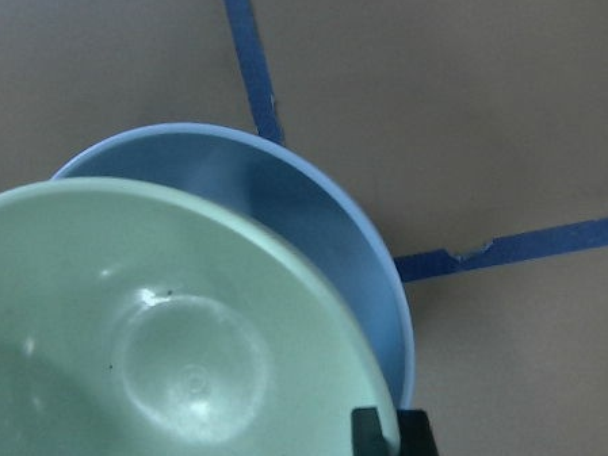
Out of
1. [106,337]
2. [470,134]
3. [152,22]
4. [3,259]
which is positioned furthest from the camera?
[152,22]

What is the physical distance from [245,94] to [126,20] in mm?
54

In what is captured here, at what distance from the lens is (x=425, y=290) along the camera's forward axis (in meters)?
0.231

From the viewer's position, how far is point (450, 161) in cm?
22.0

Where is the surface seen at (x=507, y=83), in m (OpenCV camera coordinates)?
(0.069, -0.049, 0.210)

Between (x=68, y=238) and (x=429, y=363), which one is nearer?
(x=68, y=238)

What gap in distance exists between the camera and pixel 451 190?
22.2 cm

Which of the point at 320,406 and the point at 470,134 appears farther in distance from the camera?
the point at 470,134

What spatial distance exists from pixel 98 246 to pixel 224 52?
98 millimetres

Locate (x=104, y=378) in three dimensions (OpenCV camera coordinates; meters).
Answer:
(-0.061, 0.046, 0.198)

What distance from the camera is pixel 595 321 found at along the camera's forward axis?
217 mm

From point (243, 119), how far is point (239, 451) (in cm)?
11.7

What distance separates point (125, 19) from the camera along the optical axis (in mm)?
241

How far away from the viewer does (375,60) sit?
0.220 m

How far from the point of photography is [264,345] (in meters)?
0.188

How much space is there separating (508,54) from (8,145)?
20.0 cm

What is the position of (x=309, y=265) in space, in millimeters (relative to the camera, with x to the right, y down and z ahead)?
(1, 9, 151)

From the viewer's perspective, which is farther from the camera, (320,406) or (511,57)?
(511,57)

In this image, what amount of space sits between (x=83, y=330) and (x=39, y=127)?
4.24 inches

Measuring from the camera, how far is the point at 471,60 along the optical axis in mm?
212

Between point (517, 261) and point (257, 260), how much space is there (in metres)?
0.104

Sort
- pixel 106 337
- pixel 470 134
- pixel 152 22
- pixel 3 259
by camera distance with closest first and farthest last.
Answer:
1. pixel 3 259
2. pixel 106 337
3. pixel 470 134
4. pixel 152 22

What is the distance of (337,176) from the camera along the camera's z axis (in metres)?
0.232
